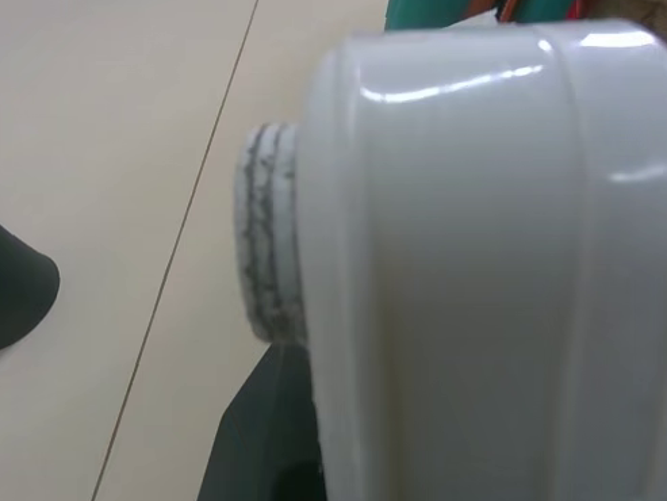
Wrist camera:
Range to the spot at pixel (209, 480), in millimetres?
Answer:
62 millimetres
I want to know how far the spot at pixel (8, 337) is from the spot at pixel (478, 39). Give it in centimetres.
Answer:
39.9 centimetres
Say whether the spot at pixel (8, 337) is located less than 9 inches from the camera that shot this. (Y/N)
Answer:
N
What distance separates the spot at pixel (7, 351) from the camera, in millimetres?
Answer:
375 millimetres
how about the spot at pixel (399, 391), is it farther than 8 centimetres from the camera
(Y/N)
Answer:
N
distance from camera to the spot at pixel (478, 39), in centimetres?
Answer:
6.3 centimetres
